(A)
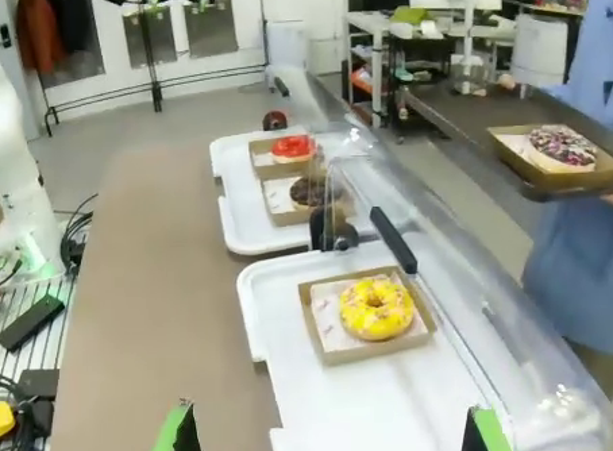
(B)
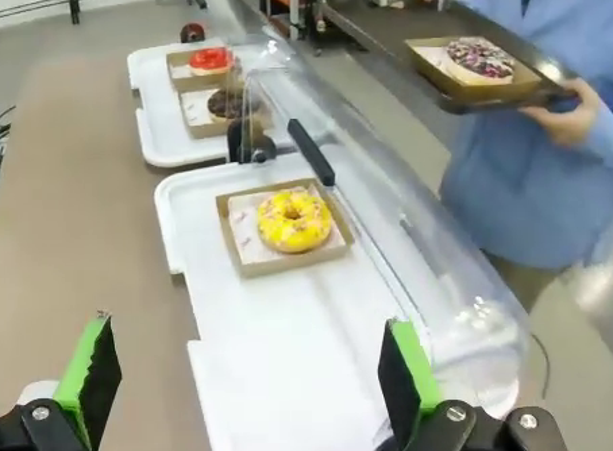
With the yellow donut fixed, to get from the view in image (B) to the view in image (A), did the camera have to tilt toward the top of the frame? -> yes
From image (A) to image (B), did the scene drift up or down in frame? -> up
